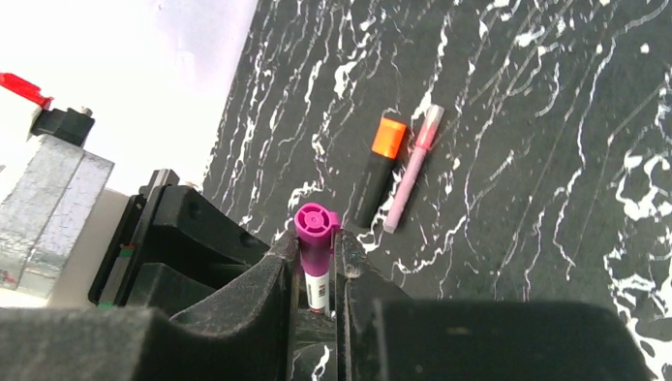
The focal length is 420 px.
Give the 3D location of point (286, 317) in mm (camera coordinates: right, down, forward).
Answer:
(-12, 30, 99)

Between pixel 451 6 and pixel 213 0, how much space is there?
409 mm

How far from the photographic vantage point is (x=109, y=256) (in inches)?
6.76

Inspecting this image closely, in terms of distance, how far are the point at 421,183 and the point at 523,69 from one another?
12.2cm

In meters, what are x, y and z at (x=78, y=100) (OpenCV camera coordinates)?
(-0.351, -0.123, 0.572)

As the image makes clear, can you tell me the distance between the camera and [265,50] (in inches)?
23.90

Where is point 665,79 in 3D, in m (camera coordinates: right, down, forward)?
(0.203, -0.068, 0.254)

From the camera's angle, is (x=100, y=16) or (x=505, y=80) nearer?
(x=505, y=80)

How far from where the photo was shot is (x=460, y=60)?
364 millimetres

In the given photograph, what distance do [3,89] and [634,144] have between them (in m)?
0.32

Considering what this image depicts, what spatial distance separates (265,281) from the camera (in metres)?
0.09

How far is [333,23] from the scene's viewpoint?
1.648 ft

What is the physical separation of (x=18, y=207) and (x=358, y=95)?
36.6cm

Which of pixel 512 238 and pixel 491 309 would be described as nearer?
pixel 491 309

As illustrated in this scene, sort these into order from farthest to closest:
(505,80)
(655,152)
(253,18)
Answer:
(253,18) > (505,80) > (655,152)

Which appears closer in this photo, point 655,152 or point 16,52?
point 655,152

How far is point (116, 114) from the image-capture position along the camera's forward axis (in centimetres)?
60.5

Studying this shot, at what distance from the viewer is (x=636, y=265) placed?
249mm

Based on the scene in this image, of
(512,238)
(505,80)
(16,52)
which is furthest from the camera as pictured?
(16,52)

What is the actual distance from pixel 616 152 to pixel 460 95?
0.13 metres

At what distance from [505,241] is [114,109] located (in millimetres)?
554

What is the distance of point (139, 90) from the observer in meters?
0.61

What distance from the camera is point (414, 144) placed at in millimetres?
382
